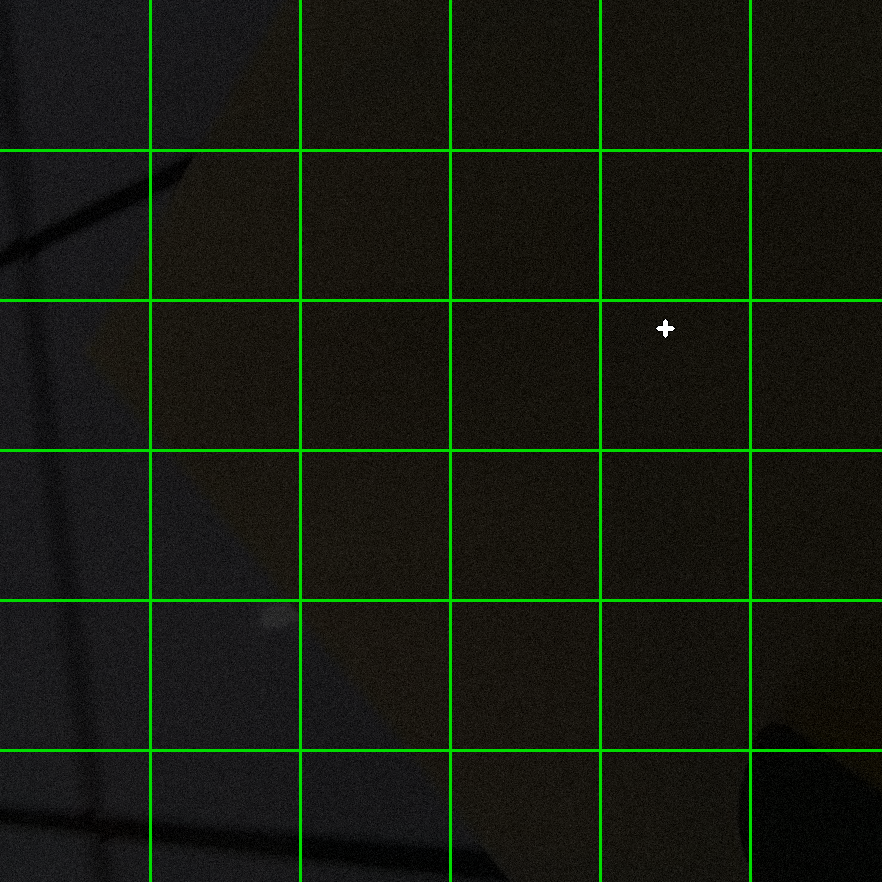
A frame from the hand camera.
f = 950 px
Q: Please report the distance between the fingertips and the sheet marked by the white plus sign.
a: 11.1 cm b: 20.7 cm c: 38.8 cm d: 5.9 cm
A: d
